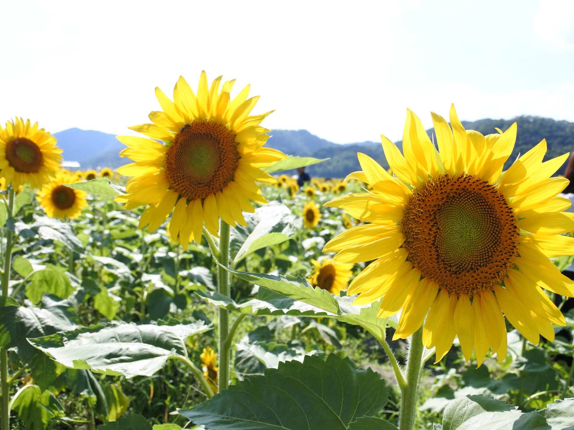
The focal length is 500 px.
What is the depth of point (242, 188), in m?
0.579
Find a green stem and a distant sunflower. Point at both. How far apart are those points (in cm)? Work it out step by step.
Green stem: pixel (221, 311), depth ≈ 57.8 cm
Distant sunflower: pixel (198, 159), depth ≈ 57.7 cm
Offset across the image ≈ 17.8 cm
Depth offset = 57.8 - 57.7 = 0.1 cm
Straight-line distance = √(offset across the image² + depth offset²) = √(17.8² + 0.1²) = 17.8 cm
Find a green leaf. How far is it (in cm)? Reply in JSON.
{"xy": [119, 347], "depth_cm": 52.0}
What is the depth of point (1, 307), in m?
0.699
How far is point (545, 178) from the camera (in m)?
0.410
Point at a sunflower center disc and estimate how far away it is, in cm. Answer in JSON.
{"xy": [460, 233], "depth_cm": 43.6}
